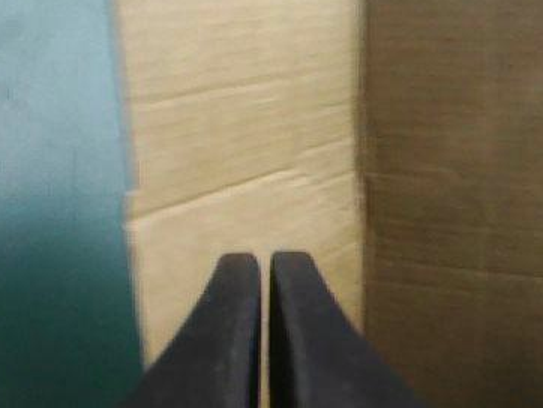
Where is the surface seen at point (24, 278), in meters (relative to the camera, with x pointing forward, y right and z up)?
(0.317, -0.103, -0.031)

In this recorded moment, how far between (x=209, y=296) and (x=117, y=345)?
0.245 metres

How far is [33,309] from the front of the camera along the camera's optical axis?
0.318 metres

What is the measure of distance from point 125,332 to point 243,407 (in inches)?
10.46

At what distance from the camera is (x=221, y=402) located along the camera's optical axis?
7.8 centimetres

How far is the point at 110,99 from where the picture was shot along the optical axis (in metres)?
0.353

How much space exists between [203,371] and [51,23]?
0.294m

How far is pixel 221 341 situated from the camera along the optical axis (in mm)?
91

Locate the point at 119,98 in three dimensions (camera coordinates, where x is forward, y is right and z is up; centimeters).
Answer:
(35.5, -7.4, 5.1)

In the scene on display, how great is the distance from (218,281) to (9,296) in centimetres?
23.1

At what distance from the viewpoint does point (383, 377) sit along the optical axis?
84 millimetres

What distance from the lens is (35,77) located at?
1.096 ft

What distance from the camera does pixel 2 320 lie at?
310mm

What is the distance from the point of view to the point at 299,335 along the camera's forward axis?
0.302 feet

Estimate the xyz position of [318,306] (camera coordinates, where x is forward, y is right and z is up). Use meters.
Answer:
(0.099, 0.006, -0.013)

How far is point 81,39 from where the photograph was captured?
349 millimetres
